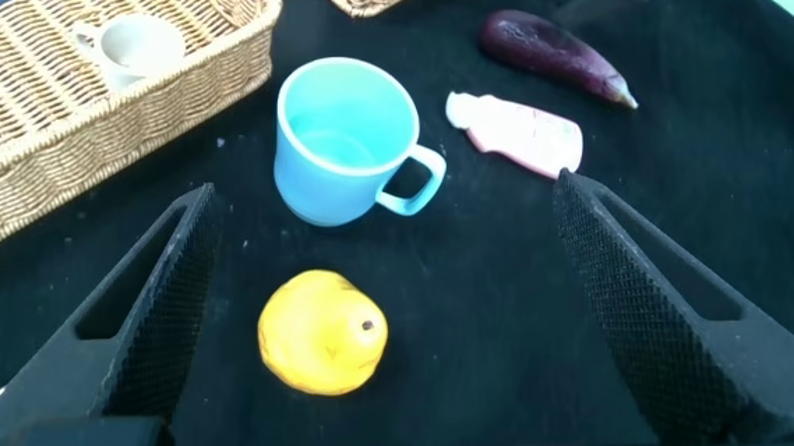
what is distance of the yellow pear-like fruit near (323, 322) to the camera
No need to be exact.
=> Approximately 23 cm
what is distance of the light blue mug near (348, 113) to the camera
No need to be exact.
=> Approximately 30 cm
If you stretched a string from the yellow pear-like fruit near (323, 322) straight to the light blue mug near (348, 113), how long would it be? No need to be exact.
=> Approximately 14 cm
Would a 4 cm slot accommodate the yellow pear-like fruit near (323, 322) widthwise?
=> No
